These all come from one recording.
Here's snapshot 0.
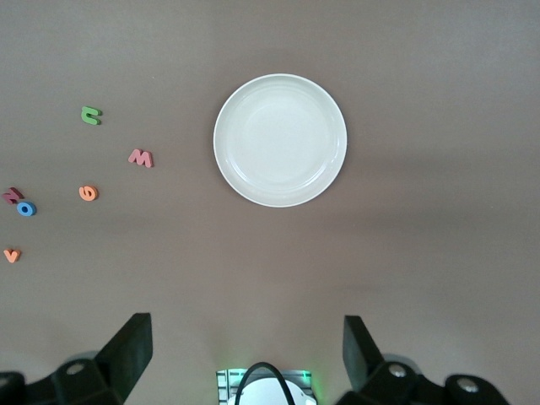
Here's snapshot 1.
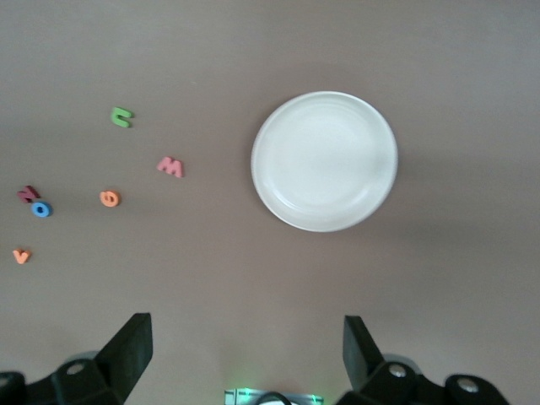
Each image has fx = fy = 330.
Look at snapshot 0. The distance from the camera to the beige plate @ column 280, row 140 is 504 mm.
